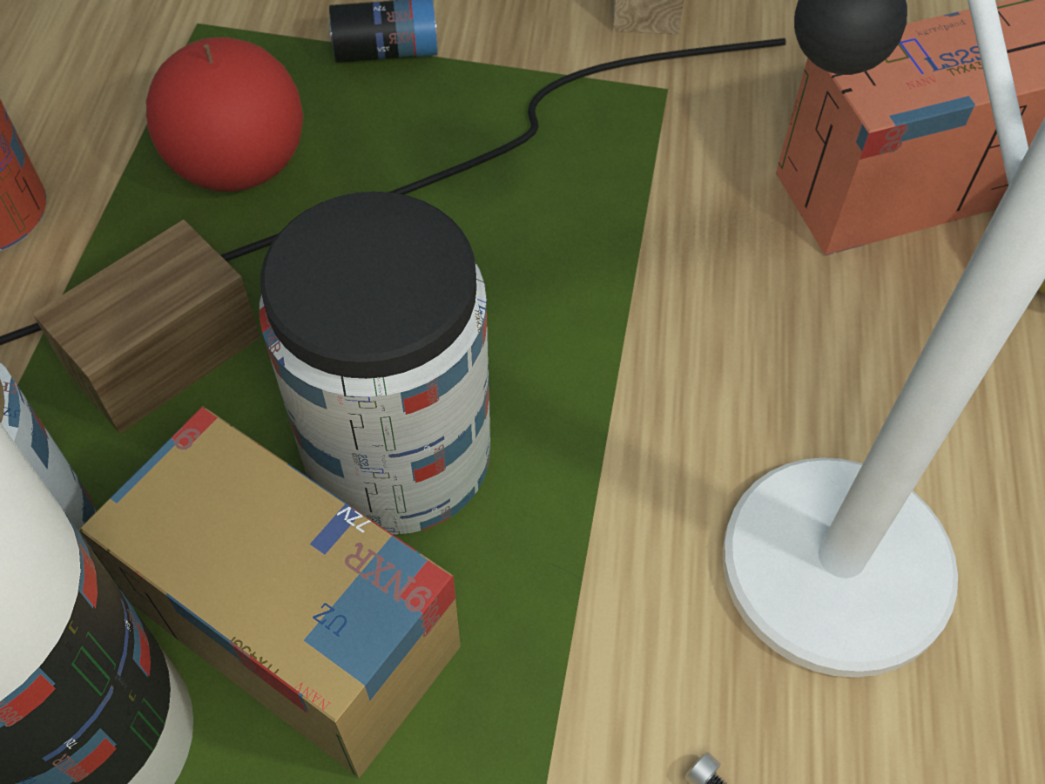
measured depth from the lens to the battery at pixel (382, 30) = 68.7 cm
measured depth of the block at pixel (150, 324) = 54.5 cm
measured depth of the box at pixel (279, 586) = 44.7 cm
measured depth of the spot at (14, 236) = 62.7 cm
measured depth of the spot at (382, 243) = 45.2 cm
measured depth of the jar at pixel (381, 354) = 42.5 cm
